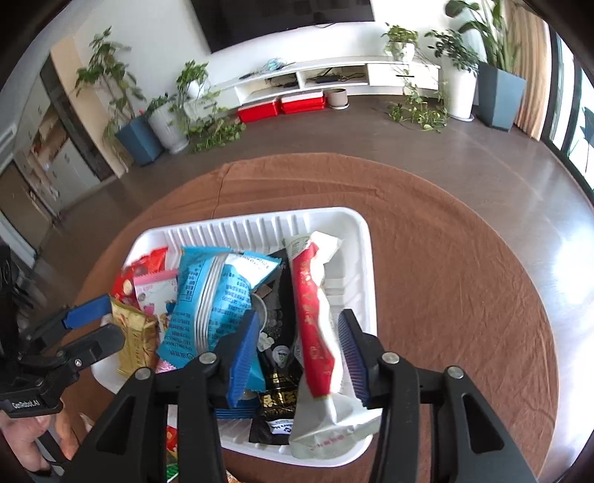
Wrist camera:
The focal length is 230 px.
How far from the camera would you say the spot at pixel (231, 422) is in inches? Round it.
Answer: 5 inches
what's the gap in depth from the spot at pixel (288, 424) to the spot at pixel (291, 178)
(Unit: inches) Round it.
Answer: 7 inches
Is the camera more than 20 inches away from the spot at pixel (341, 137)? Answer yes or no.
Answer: yes
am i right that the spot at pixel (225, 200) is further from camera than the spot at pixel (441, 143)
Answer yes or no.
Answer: no
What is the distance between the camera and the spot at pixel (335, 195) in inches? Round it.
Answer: 10 inches
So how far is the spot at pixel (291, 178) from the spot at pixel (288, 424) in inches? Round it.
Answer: 10 inches
